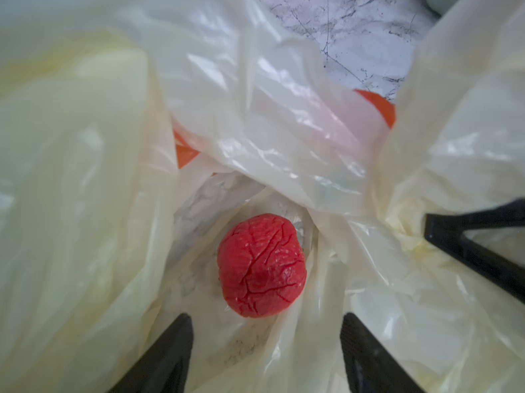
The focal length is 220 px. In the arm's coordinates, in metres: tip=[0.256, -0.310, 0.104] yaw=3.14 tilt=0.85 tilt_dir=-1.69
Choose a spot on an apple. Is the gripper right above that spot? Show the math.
Apple: pixel (260, 265)
Where the gripper would land: (253, 313)
Gap right in the picture ≈ 0.004 m
Gap up in the picture ≈ 0.025 m
Picture right, in the arm's axes = (cos(yaw), sin(yaw)) = (cos(3.14), sin(3.14)) = (-1.000, 0.002)
Picture up, in the arm's axes = (-sin(yaw), cos(yaw)) = (-0.002, -1.000)
Move = gap right × picture right + gap up × picture up = 0.004 × (-1.000, 0.002) + 0.025 × (-0.002, -1.000) = (-0.004, -0.025) m
Goal = tip + move = (0.256, -0.310) + (-0.004, -0.025) = (0.252, -0.335) m
Length of the move = √((-0.004)² + (-0.025)²) = 0.025 m
Lined up (within 0.02 m)? 0.025 ≥ 0.02, so no
